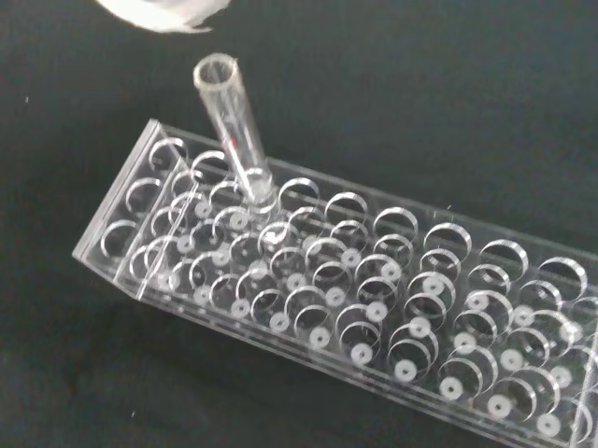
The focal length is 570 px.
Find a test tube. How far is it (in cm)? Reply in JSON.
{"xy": [231, 121], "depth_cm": 22.4}
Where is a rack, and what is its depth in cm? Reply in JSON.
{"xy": [375, 308], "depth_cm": 31.2}
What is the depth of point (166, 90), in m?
0.392
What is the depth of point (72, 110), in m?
0.393
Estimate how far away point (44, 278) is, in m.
0.345
